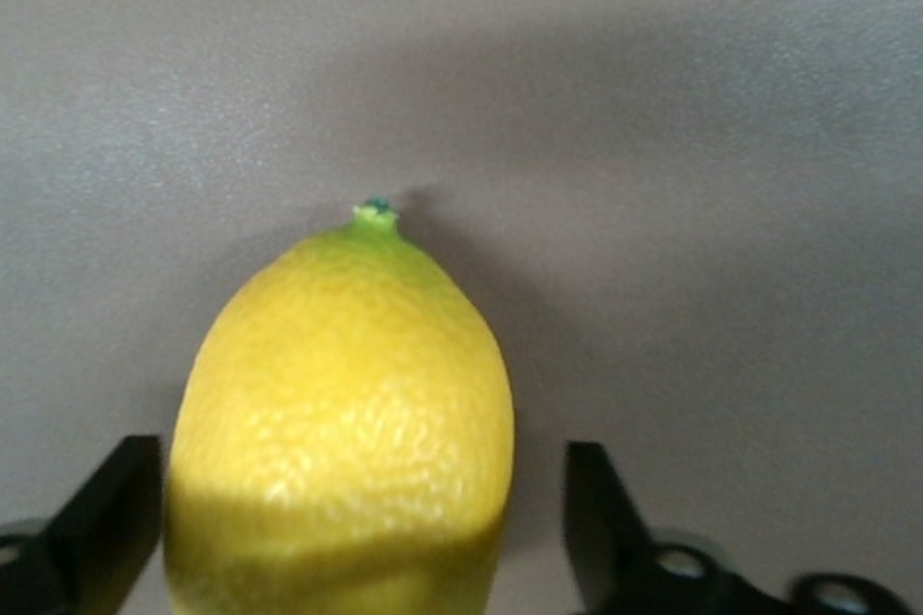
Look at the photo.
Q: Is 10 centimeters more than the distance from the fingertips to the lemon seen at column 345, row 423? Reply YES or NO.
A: YES
